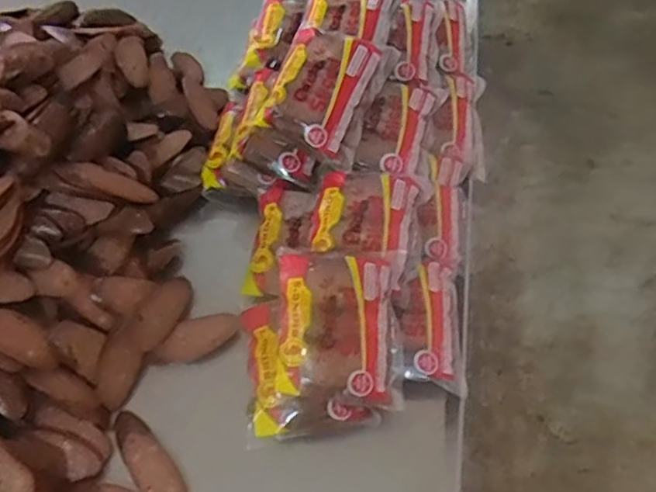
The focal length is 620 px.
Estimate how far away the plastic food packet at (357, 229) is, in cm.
61.4
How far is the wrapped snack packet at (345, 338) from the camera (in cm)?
56.1
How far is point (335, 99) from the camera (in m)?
0.64
